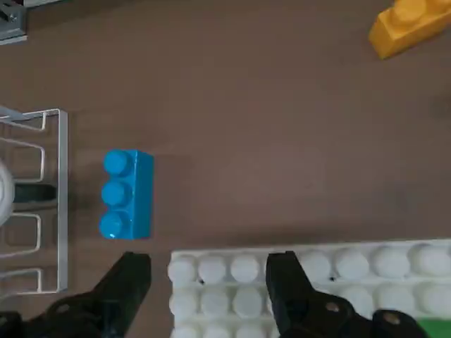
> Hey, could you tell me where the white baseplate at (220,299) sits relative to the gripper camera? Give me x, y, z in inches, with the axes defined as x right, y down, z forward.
-0.3, 4.7, 10.1
